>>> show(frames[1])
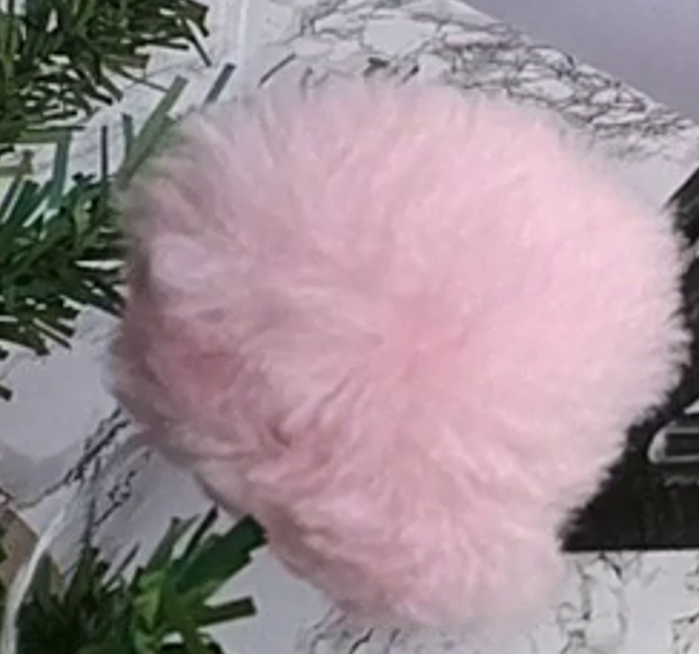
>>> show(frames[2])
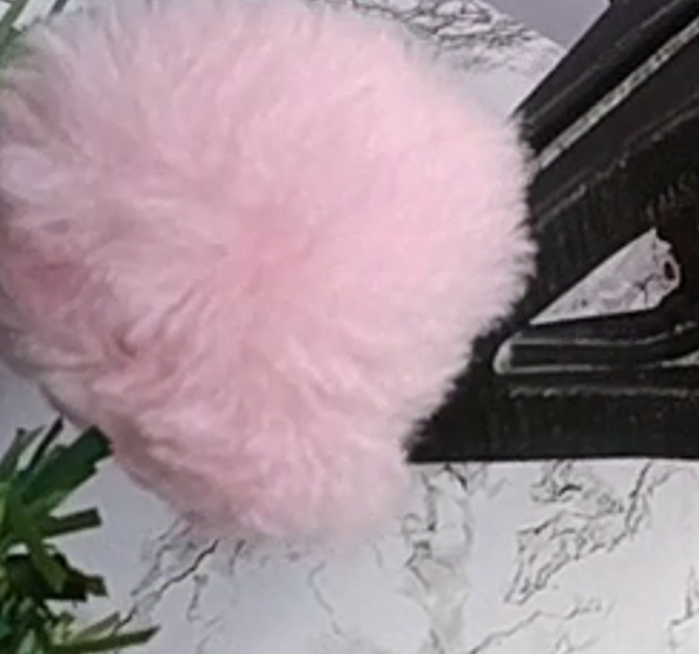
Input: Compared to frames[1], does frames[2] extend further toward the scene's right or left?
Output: right
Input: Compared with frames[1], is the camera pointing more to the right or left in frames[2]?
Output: right
